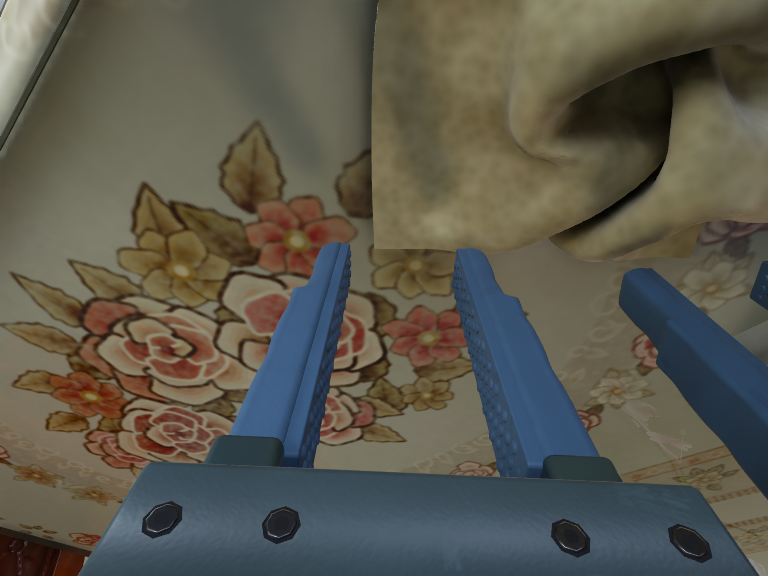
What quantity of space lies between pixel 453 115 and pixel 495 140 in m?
0.020

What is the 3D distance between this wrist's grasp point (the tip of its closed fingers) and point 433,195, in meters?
0.038

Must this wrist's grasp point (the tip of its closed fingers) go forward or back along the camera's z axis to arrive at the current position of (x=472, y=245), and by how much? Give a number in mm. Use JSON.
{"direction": "forward", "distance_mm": 23}

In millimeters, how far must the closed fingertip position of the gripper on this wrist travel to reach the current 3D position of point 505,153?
61

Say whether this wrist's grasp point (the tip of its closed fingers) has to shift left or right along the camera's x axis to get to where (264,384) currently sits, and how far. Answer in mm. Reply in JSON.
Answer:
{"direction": "left", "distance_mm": 33}

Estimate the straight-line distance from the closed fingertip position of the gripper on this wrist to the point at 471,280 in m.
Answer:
0.036

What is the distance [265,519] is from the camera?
5.4 cm

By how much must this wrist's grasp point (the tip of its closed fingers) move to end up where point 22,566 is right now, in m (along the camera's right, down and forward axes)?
(-0.514, 0.400, 0.423)

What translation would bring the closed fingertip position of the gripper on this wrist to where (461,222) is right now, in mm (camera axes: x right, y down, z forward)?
(27, -20, 19)

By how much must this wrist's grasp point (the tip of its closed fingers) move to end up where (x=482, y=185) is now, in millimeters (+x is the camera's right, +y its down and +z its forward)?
(34, -34, 9)

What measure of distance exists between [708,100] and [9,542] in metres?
0.882

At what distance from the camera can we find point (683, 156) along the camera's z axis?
0.445ft

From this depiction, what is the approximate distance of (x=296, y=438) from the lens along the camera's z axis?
0.260 feet

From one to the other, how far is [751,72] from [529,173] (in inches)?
3.14

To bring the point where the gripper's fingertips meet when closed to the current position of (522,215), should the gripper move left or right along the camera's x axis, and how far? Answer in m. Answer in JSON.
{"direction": "right", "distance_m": 0.050}

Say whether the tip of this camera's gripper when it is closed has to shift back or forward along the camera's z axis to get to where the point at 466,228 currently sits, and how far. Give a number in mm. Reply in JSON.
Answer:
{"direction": "forward", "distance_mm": 19}

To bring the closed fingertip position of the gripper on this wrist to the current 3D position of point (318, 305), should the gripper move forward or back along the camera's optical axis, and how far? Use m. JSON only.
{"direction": "back", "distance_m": 0.047}

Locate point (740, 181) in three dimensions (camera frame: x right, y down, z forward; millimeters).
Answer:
(112, -33, 132)

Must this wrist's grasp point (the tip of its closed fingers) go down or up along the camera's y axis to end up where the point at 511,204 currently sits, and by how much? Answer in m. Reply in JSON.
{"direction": "up", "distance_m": 0.025}

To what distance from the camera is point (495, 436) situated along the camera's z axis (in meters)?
0.098
